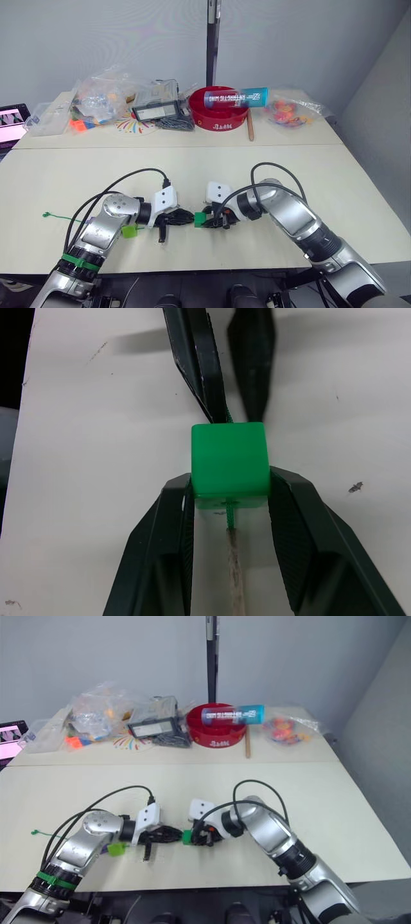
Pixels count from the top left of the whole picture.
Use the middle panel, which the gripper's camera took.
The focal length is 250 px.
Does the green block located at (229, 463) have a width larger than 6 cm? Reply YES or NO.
NO
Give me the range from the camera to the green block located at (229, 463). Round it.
Around 8 cm.
